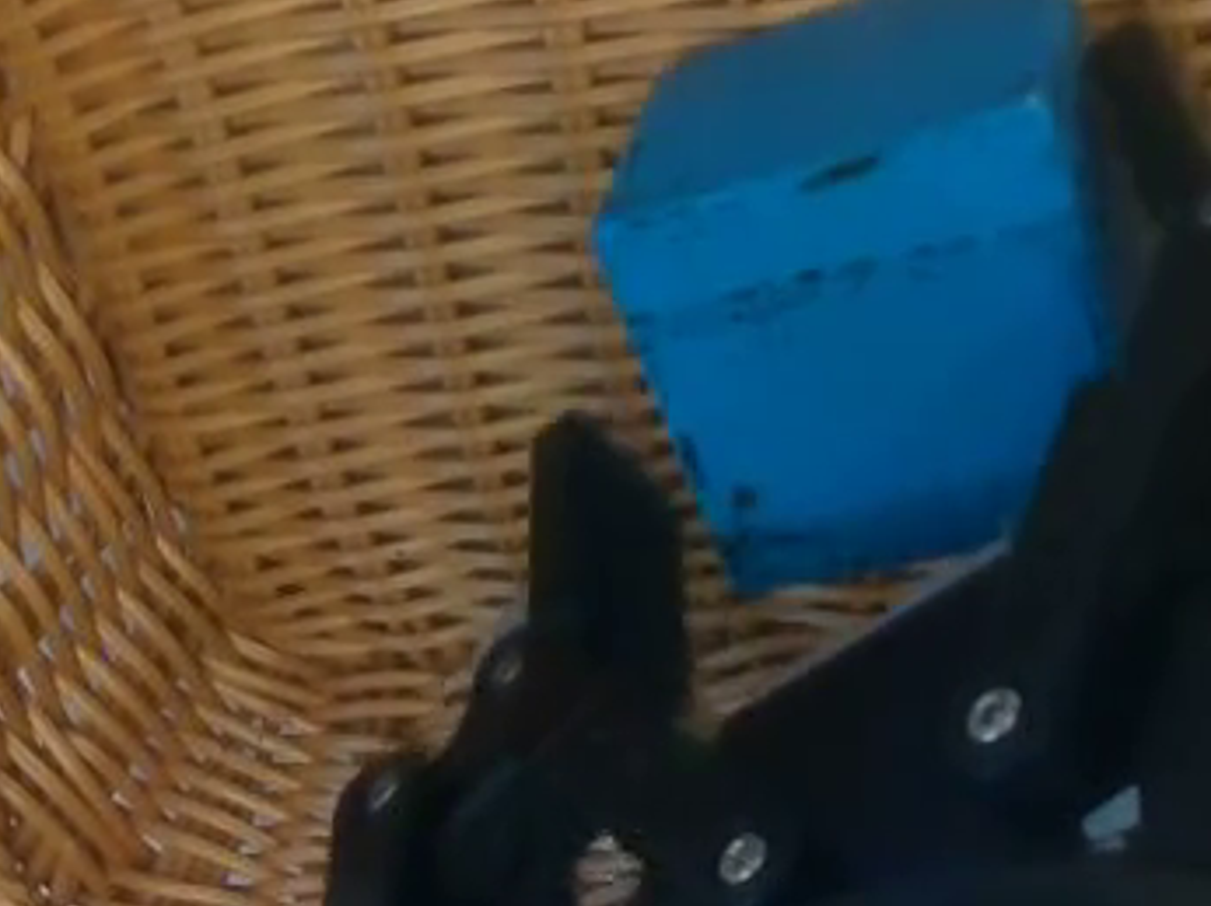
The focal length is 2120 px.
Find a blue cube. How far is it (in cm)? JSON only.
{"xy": [848, 232], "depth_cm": 22.6}
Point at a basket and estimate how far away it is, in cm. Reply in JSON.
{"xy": [89, 113], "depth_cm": 29.3}
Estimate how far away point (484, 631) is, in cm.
33.1
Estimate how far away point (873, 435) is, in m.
0.238
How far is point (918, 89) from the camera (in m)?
0.229
